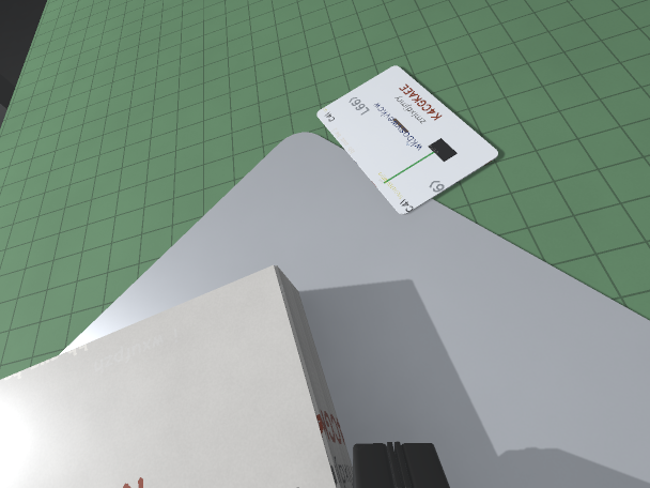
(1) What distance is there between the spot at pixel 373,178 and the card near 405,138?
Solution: About 2.8 cm.
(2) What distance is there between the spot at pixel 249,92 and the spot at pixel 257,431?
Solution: About 20.0 cm.
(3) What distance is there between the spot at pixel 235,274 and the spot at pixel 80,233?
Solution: About 10.7 cm.
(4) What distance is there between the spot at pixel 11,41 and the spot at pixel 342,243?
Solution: About 280.9 cm.
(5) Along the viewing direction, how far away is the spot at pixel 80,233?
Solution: 23.2 cm from the camera.
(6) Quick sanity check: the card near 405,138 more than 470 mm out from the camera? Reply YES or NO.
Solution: NO.
